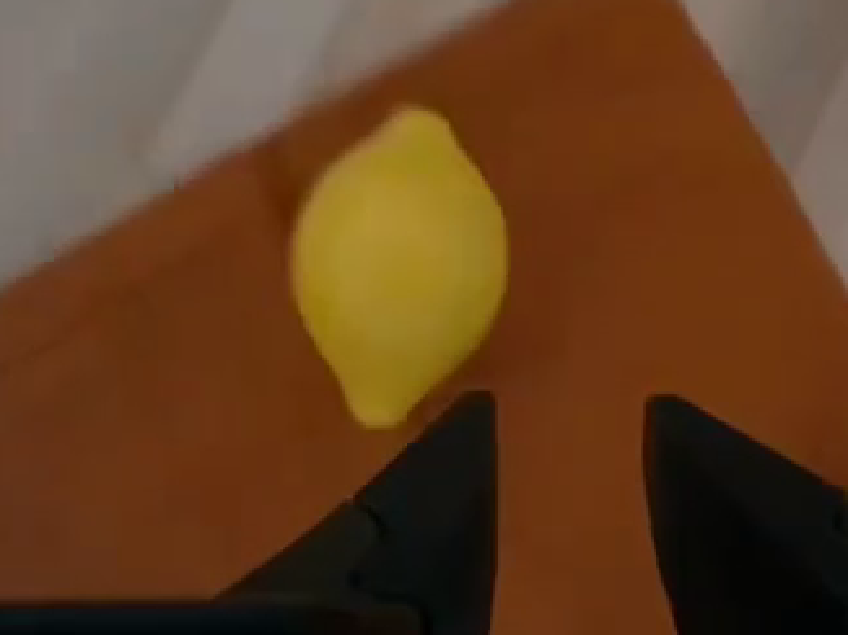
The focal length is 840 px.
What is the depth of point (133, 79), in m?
0.18
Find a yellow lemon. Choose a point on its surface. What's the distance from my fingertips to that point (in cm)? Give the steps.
Where the fingertips would meet: at (573, 443), depth ≈ 11.0 cm
Yellow lemon: at (400, 299), depth ≈ 15.7 cm
Forward = object depth − fingertip depth = 15.7 − 11.0 = 4.7 cm
Right of the fingertips ≈ -2.8 cm
Down from the fingertips ≈ -1.8 cm
Straight-line distance = √(forward² + right² + down²) = √(4.7² + (-2.8)² + (-1.8)²) = 5.8 cm
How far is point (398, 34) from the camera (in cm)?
19.3
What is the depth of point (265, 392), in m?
0.18
